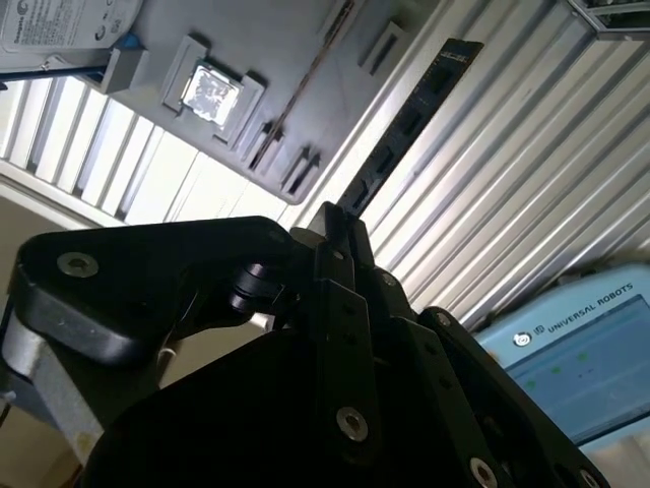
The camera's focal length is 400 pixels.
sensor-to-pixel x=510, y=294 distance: 0.395 m.
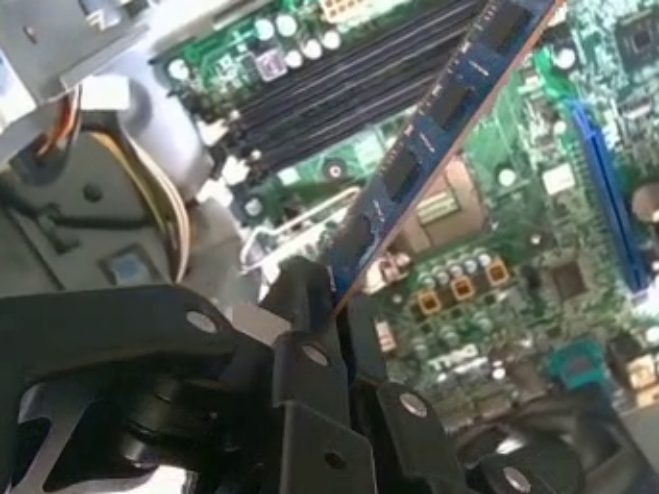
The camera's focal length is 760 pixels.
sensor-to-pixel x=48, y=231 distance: 0.385 m.
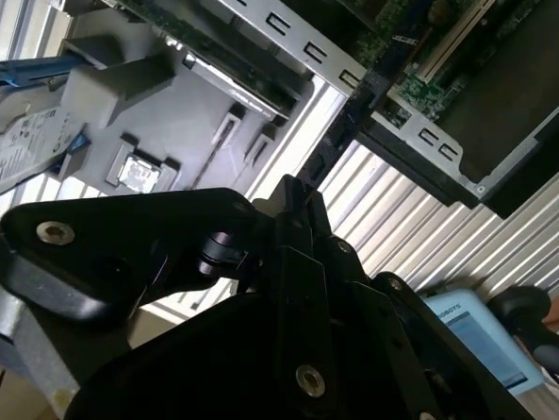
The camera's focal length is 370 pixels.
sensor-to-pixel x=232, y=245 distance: 0.106 m.
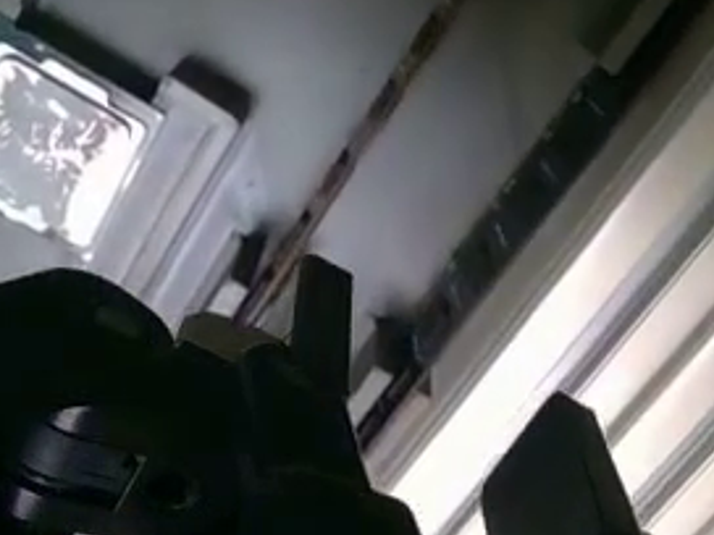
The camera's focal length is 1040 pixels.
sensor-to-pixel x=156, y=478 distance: 0.100 m.
